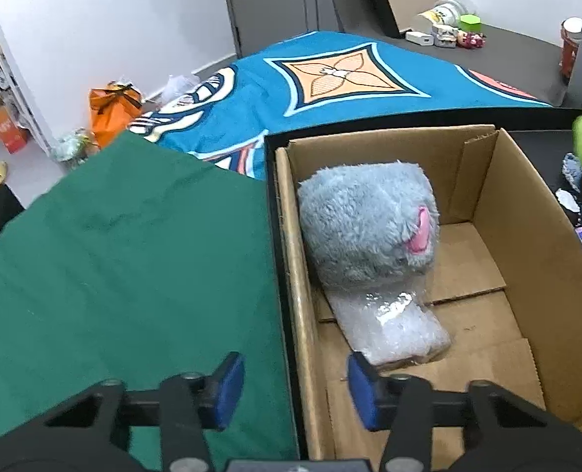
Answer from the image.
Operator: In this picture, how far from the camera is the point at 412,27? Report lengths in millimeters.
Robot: 661 mm.
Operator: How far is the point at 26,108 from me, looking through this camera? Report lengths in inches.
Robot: 45.3 in.
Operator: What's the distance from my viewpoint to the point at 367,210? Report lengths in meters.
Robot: 0.178 m.
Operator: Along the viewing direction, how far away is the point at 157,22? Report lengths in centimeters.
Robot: 120.8 cm.
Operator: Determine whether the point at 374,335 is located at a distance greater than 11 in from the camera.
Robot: No.
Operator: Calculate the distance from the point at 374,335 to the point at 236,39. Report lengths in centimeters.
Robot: 166.7 cm.
